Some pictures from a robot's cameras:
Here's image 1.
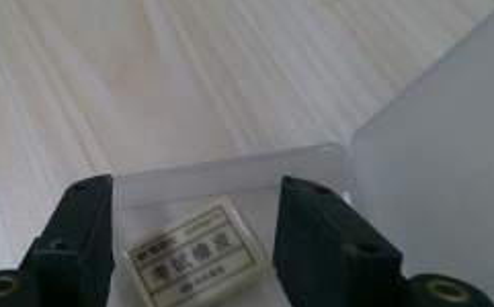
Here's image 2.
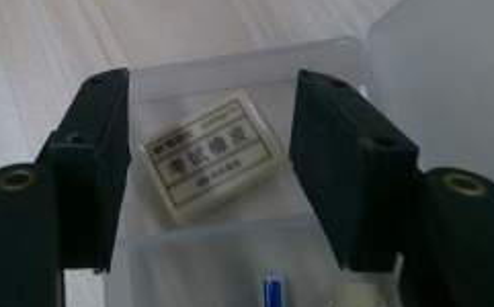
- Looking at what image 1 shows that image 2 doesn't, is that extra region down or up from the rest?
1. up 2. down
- 1. up
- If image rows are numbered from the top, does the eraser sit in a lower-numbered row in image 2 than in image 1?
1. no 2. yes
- 2. yes
